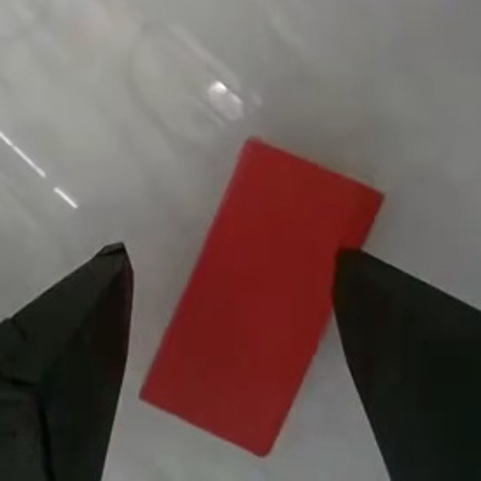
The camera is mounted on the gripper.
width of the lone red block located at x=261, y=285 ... 3 cm.
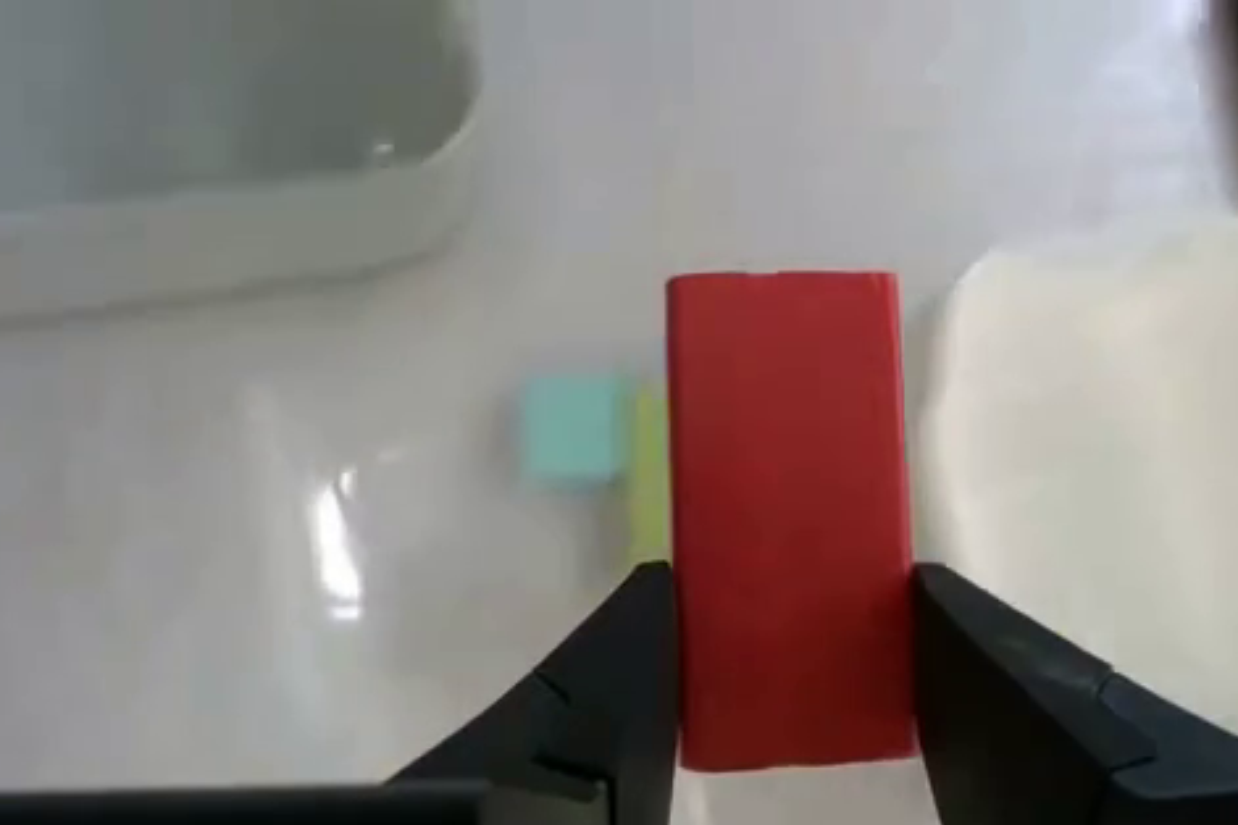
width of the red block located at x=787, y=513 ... 3 cm.
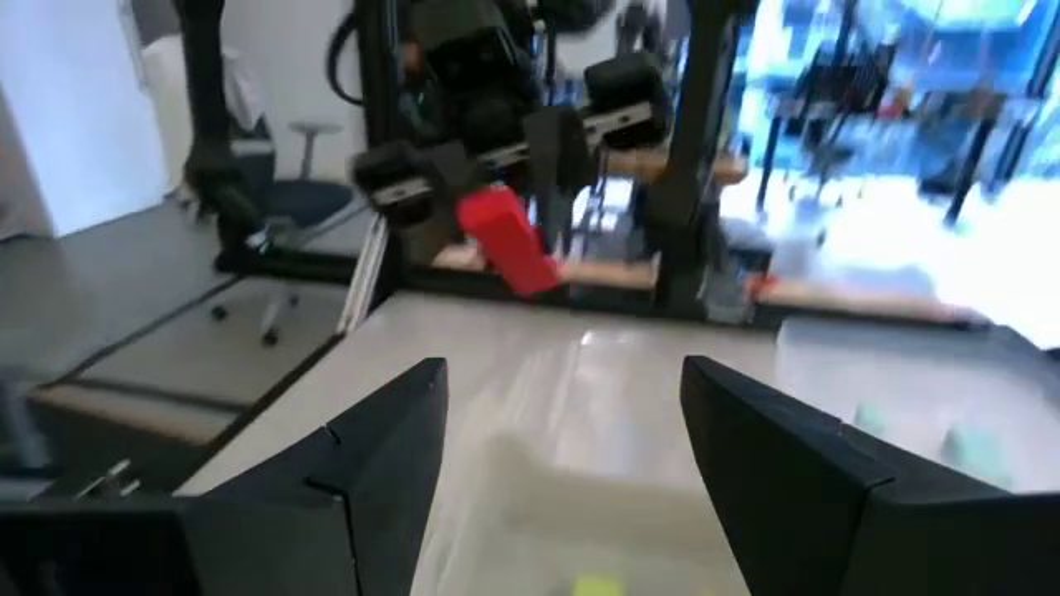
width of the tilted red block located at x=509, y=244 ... 3 cm.
